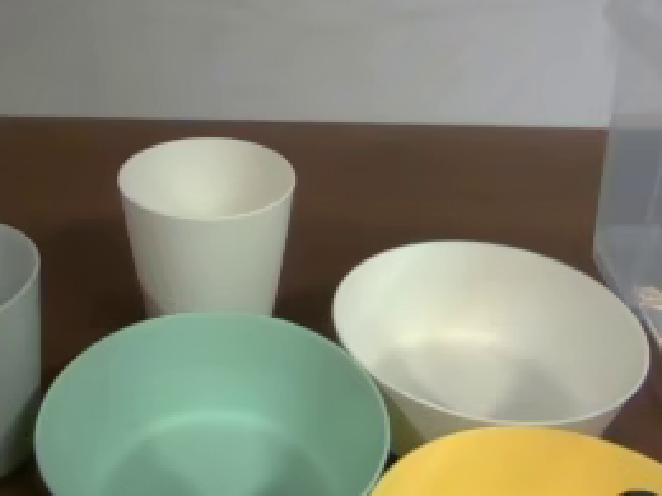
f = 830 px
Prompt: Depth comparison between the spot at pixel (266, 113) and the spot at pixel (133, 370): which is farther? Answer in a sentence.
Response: The spot at pixel (266, 113) is farther.

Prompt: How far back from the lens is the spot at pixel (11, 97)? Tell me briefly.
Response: Around 24.0 inches.

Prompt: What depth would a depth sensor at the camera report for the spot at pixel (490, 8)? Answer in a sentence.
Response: The camera is 23.3 inches from the spot at pixel (490, 8).

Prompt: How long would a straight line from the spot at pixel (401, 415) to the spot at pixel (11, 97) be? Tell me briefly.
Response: Close to 17.6 inches.

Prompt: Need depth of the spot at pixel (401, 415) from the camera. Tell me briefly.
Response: 11.8 inches, roughly.

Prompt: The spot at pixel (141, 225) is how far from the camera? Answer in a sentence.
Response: That's 13.0 inches.

